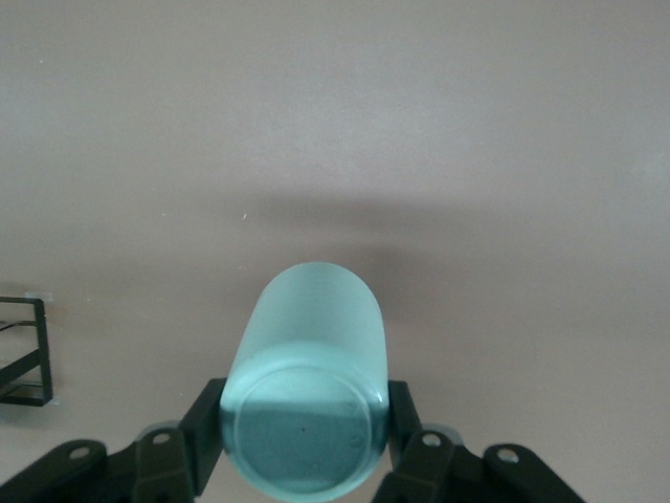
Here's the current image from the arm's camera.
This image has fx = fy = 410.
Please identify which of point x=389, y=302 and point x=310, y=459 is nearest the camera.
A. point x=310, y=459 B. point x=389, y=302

A. point x=310, y=459

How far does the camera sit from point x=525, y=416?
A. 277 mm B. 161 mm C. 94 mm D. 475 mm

D. 475 mm

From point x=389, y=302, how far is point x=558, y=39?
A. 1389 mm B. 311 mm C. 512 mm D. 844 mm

B. 311 mm

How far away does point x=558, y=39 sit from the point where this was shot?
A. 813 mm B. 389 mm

B. 389 mm

